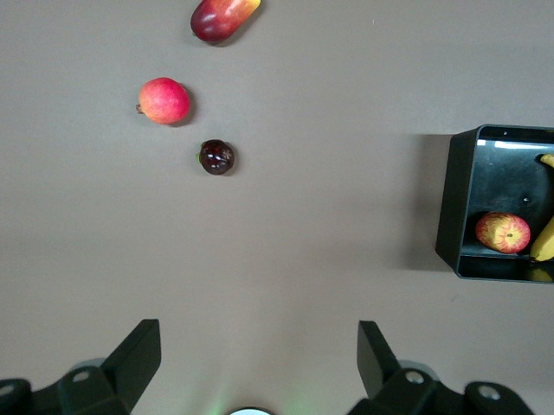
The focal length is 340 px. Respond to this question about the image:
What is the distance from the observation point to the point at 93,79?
23.46 inches

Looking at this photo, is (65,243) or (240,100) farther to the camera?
(65,243)

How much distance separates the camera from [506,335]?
2.139 ft

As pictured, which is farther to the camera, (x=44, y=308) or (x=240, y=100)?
(x=44, y=308)

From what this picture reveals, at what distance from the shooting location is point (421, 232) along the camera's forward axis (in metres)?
0.623

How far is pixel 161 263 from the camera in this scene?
649mm

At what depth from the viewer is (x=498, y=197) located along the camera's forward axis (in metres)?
0.608

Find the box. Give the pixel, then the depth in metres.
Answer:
[458, 199], 0.539 metres

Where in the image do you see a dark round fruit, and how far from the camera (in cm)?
[216, 156], 56.0 cm

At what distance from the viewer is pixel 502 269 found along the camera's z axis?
57.0 centimetres

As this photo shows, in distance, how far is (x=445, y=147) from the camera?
597 mm

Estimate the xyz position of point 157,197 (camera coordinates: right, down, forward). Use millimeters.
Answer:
(-228, -26, 628)

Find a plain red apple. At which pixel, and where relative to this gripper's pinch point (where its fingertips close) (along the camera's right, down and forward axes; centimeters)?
(164, 100), offset (-17.5, -24.1, 37.4)

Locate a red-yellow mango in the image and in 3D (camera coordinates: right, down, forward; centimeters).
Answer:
[224,15], at (-8.6, -30.6, 52.1)

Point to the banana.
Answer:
(545,242)

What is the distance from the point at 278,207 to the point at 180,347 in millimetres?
353

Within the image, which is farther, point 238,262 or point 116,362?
point 238,262

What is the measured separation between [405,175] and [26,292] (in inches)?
30.47

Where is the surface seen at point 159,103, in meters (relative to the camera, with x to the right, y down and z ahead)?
(-0.193, -0.174, 0.538)

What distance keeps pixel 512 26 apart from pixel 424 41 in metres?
0.146

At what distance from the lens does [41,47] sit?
0.589m

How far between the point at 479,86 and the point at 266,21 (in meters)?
0.386
